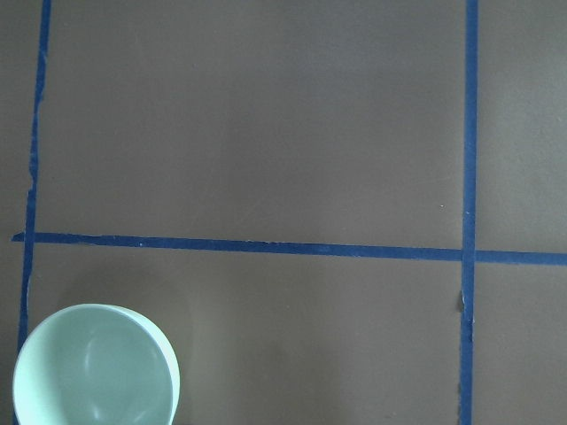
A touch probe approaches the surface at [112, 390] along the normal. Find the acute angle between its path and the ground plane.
87°

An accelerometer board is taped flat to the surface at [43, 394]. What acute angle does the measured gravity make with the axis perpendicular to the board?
65°

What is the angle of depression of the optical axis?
83°

